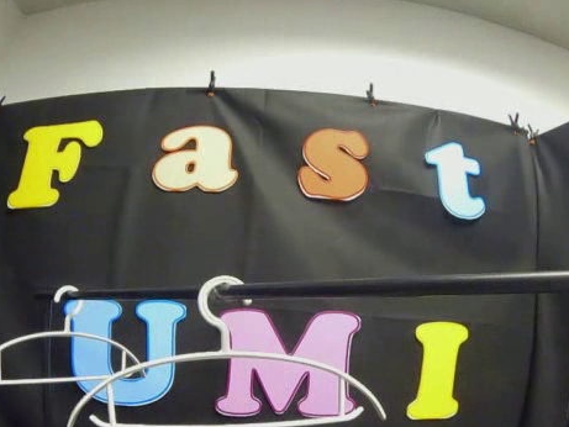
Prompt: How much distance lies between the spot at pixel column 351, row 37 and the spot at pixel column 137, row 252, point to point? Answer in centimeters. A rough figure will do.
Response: Around 134 cm.

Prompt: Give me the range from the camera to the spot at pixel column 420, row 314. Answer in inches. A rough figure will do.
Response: I'd say 39 in.

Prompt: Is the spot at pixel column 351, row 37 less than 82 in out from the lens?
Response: yes

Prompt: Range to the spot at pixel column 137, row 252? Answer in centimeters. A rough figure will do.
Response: It's 98 cm away.

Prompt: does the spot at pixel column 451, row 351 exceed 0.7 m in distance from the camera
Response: yes

